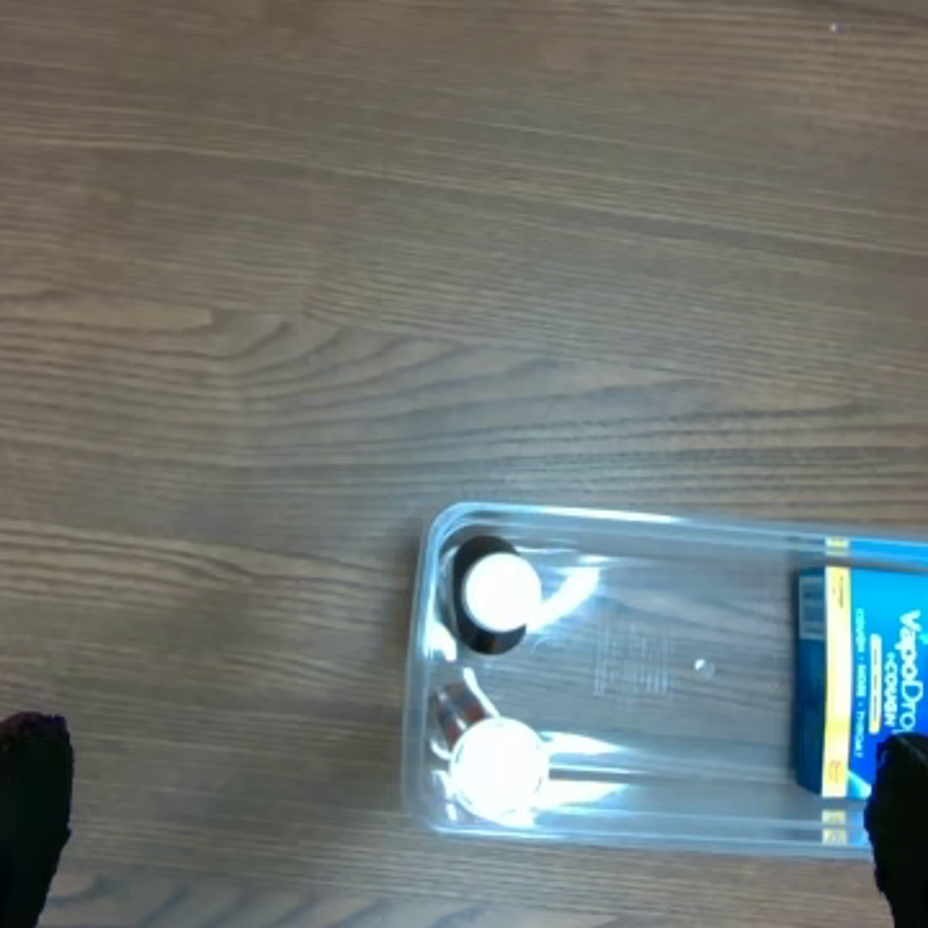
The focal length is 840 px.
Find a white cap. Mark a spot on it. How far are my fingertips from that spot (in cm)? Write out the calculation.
Where the fingertips would meet: pixel (460, 762), depth ≈ 9.5 cm
White cap: pixel (501, 581), depth ≈ 32.1 cm
Ahead = object depth - fingertip depth = 32.1 - 9.5 = 22.6 cm
Right of the fingertips ≈ 1.3 cm
Down from the fingertips ≈ 1.0 cm
Distance = sqrt(ahead^2 + right^2 + down^2) = sqrt(22.6^2 + 1.3^2 + 1.0^2) = 22.7 cm
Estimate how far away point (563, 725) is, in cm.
43.0
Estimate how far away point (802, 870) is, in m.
0.43
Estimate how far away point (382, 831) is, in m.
0.41
